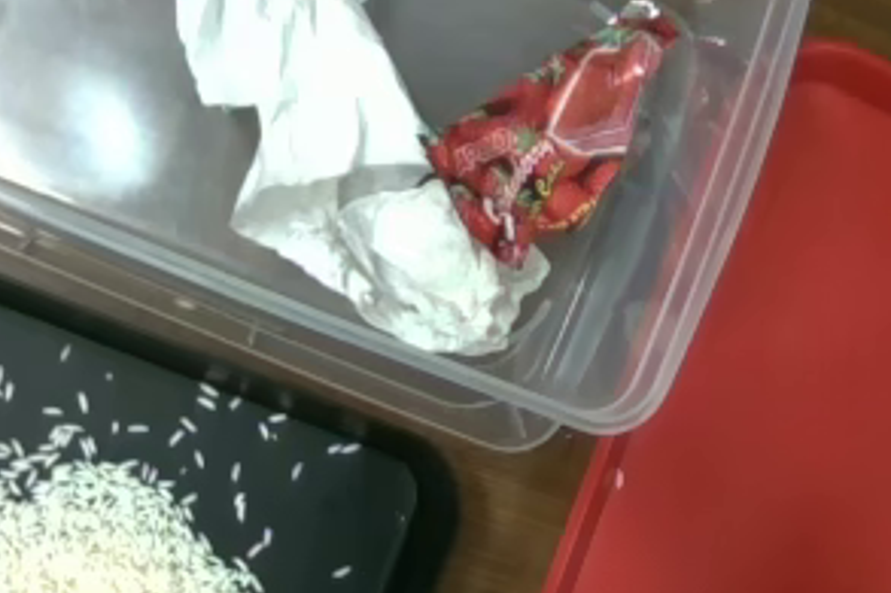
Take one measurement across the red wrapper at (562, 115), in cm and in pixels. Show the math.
Actual size ≈ 5.1 cm
Endpoints: (534, 73), (610, 187)
Size in pixels = √((610 - 534)² + (187 - 73)²) = 137 px
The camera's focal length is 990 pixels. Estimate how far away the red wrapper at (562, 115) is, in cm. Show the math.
Distance from the camera = focal length × actual size / size in pixels = 990 × 5.1 / 137 = 36.9 cm
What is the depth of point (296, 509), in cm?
35.3
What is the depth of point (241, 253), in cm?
35.1
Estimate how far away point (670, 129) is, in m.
0.384
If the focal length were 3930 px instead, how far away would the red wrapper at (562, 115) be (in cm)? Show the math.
Distance from the camera = focal length × actual size / size in pixels = 3930 × 5.1 / 137 = 146.3 cm
